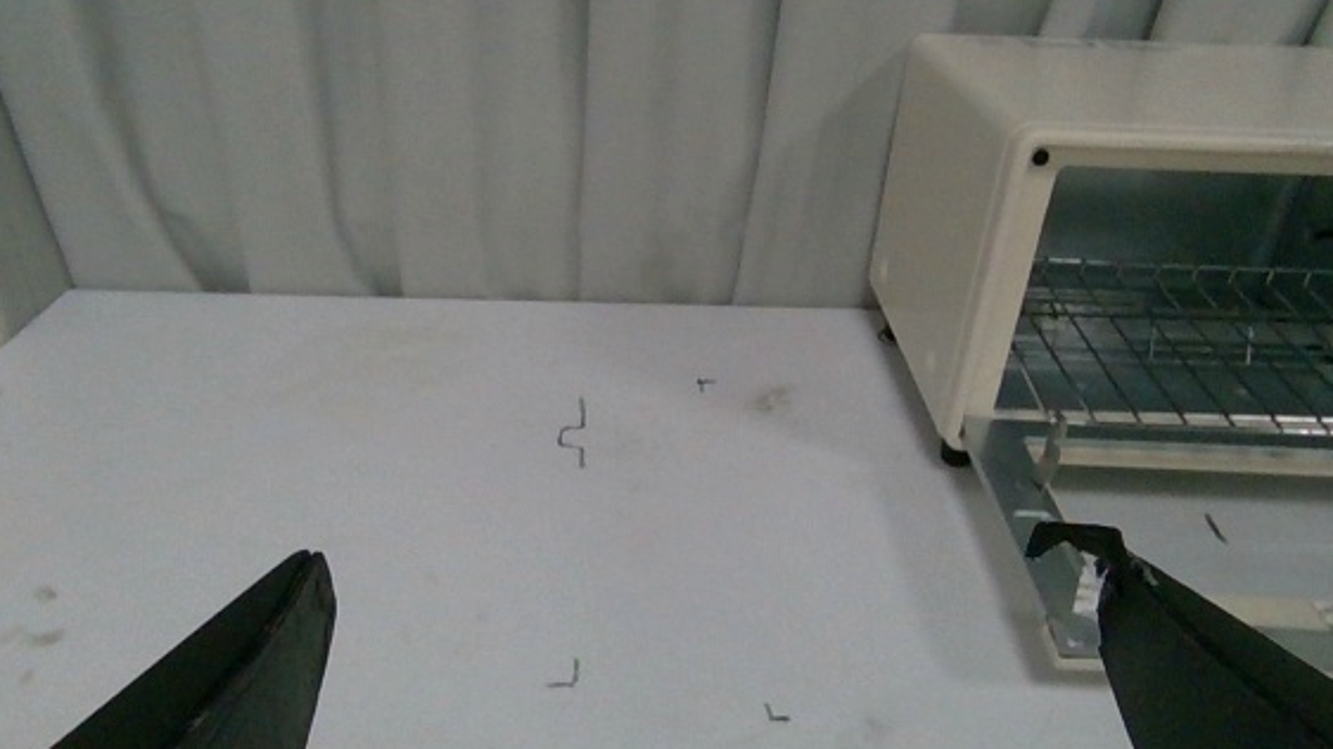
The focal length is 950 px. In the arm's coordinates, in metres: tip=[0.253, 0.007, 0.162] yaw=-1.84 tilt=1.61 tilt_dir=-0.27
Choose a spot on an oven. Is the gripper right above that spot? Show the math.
Oven: at (968, 231)
Where the gripper would land: below the picture
Error right in the picture ≈ 0.179 m
Error up in the picture ≈ 0.379 m
Picture right, in the arm's axes = (cos(yaw), sin(yaw)) = (cos(-1.84), sin(-1.84)) = (-0.266, -0.964)
Picture up, in the arm's axes = (-sin(yaw), cos(yaw)) = (0.964, -0.266)
Move = error right × picture right + error up × picture up = 0.179 × (-0.266, -0.964) + 0.379 × (0.964, -0.266) = (0.318, -0.273) m
Goal = tip + move = (0.253, 0.007) + (0.318, -0.273) = (0.571, -0.266) m
Length of the move = √(0.318² + (-0.273)²) = 0.419 m
Lined up (within 0.02 m)? 0.419 ≥ 0.02, so no
